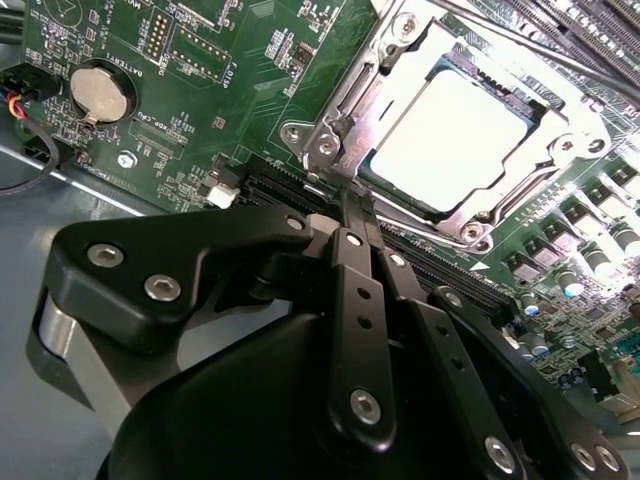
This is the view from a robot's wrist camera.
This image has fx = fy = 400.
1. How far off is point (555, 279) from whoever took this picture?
That's 7.1 in.
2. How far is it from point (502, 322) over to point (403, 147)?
About 4.0 in, straight-line.
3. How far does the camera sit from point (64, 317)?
About 2.8 in from the camera.
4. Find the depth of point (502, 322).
I'd say 7.2 in.
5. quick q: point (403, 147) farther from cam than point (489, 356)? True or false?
true
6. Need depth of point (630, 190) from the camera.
It's about 5.6 in away.
